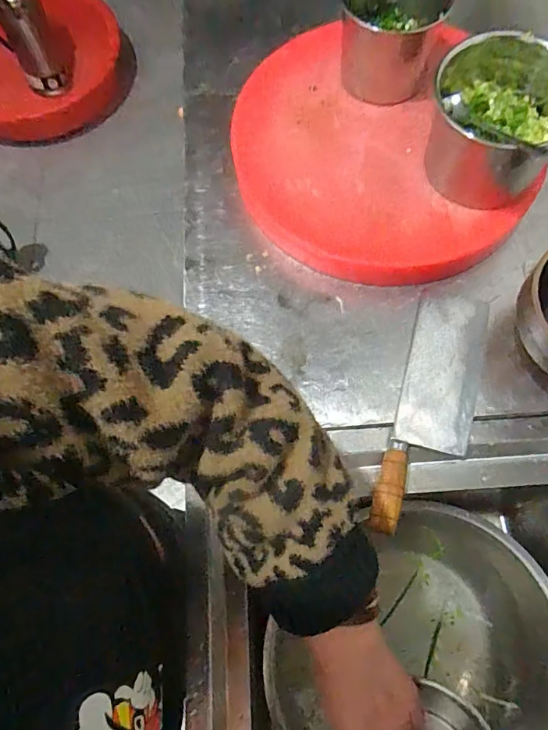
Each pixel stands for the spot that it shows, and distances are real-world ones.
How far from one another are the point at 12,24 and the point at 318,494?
2000mm

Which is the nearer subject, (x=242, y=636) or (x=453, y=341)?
(x=242, y=636)

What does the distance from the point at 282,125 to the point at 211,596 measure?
579 mm

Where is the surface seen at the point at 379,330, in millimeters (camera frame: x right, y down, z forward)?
(132, -40, 565)

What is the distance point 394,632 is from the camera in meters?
0.595

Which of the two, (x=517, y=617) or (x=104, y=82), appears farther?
(x=104, y=82)

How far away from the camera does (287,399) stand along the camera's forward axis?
27.4 cm

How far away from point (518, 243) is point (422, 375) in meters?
0.244

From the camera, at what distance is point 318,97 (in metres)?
0.651

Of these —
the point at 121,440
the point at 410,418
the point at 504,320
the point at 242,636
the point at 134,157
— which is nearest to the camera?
the point at 121,440

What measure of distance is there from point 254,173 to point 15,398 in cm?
52.1

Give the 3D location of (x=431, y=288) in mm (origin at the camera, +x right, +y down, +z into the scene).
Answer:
(202, -95, 588)

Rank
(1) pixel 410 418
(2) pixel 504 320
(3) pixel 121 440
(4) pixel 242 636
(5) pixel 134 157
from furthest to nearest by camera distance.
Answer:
(5) pixel 134 157 → (2) pixel 504 320 → (1) pixel 410 418 → (4) pixel 242 636 → (3) pixel 121 440

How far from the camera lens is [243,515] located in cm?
27.0

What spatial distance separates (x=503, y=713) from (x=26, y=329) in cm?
73.1

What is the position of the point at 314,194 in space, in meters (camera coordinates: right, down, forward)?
(0.054, -0.209, 0.602)

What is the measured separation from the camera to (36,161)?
1.698 metres

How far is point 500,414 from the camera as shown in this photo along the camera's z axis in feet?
1.697

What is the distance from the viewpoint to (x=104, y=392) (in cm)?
20.9

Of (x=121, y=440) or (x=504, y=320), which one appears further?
(x=504, y=320)

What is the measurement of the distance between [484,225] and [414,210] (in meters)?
0.085

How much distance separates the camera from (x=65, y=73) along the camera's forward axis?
5.872 ft

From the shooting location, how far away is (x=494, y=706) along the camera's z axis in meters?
0.558
